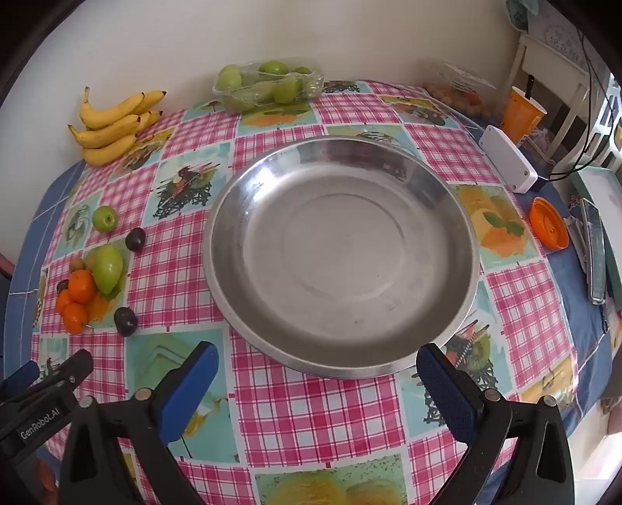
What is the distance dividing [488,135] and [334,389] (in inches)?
16.62

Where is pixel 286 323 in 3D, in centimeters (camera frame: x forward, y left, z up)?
(18.3, 2.3, -3.9)

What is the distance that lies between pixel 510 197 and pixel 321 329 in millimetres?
322

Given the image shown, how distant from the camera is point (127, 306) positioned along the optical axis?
191 mm

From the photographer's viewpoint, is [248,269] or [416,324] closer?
[416,324]

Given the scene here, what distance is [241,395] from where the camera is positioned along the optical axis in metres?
0.16

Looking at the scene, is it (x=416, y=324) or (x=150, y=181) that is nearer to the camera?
(x=416, y=324)

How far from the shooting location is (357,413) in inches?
6.10

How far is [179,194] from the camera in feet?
0.82

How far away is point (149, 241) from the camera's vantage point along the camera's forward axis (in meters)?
0.22

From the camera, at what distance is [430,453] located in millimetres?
134

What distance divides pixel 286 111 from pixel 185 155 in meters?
0.17

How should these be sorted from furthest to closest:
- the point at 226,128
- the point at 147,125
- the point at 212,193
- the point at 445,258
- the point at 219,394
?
the point at 147,125 > the point at 226,128 > the point at 212,193 > the point at 445,258 > the point at 219,394

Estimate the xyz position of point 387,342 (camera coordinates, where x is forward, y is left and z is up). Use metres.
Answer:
(0.173, -0.055, -0.053)

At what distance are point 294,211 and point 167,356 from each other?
0.18 m

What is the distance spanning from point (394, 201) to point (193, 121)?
377 millimetres

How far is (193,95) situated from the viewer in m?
0.35

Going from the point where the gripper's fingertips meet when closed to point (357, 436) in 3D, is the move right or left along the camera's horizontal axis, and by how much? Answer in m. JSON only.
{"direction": "right", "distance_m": 0.030}

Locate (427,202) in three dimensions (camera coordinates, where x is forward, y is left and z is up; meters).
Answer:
(0.220, -0.116, 0.074)

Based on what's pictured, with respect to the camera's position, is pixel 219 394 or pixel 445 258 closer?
pixel 219 394

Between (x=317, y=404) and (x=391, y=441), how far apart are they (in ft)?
0.22

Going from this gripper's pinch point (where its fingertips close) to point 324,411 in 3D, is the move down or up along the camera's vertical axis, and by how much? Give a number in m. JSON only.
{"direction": "down", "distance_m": 0.066}

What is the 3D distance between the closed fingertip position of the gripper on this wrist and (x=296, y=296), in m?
0.07

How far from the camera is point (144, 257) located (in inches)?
8.44

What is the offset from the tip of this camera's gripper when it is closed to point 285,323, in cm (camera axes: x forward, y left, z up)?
(5.5, 2.4, -0.2)

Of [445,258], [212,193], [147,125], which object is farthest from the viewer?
[147,125]

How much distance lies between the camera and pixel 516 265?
202 mm
